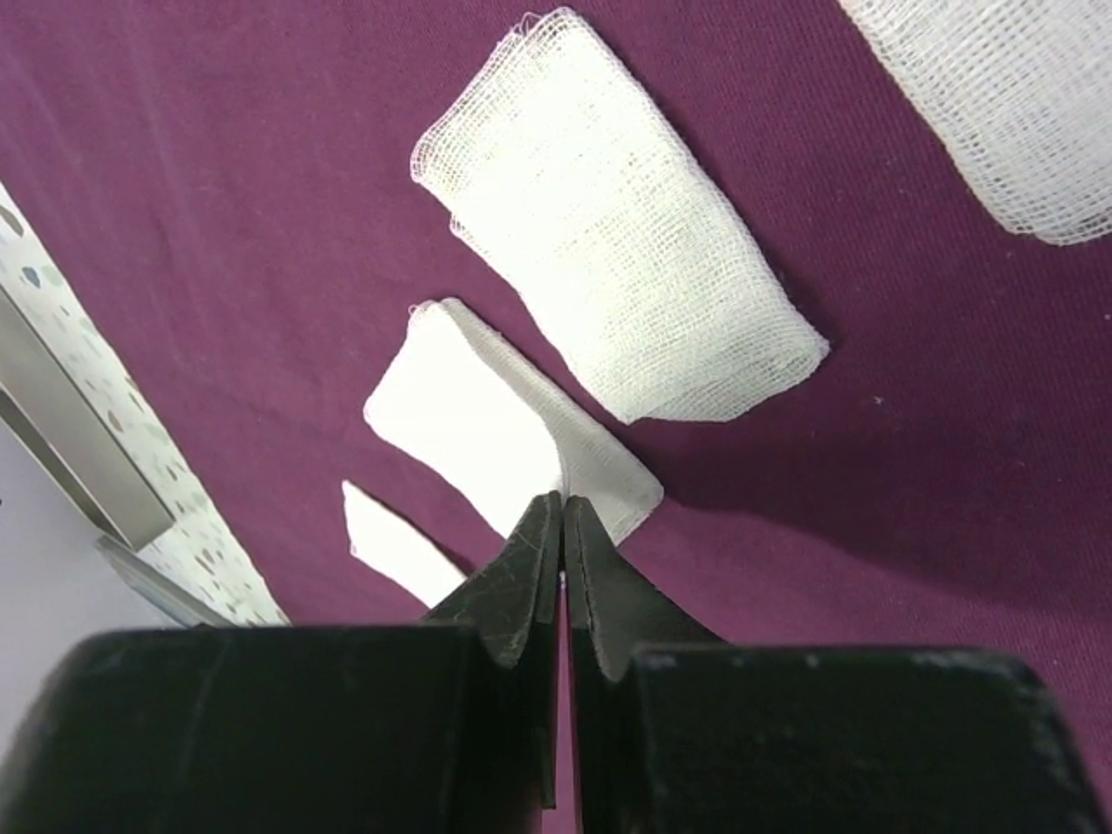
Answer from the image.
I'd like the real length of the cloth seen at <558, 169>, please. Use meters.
about 0.074 m

